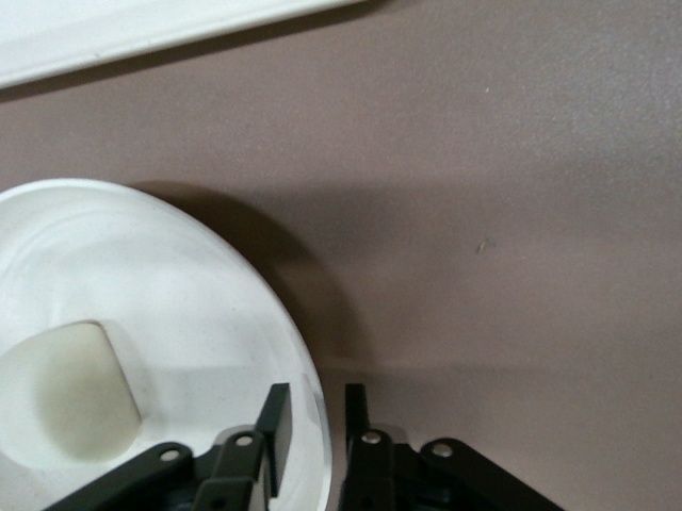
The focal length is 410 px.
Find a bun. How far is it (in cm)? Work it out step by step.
Position in the image: (64, 394)
Endpoints: (36, 336), (81, 464)
Size in pixels = sqrt((81 - 36)**2 + (464 - 336)**2) = 136 px
True size ~ 5.7 cm
Distance = focal length * true size / size in pixels = 410 * 5.7 / 136 = 17.2 cm
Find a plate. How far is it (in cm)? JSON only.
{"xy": [159, 265], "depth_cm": 17.9}
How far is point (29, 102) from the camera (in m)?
0.17
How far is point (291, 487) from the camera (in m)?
0.18
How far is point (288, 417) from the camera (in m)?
0.15
